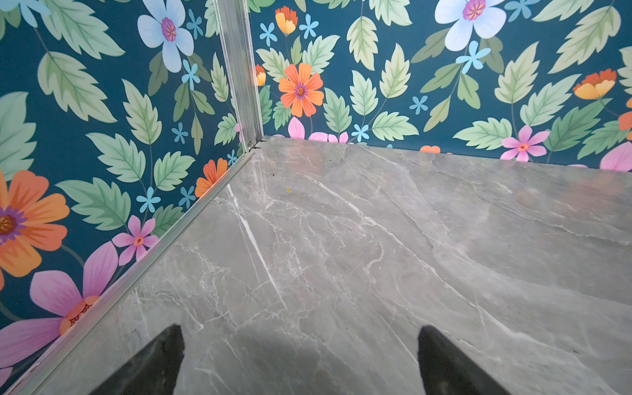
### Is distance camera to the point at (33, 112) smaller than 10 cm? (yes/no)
no

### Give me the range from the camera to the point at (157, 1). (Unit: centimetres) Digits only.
28.7

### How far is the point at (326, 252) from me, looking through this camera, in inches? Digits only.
9.6

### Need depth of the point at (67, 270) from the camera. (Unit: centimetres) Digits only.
22.6

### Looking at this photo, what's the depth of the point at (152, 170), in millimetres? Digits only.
308

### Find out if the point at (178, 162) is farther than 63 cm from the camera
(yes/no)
no

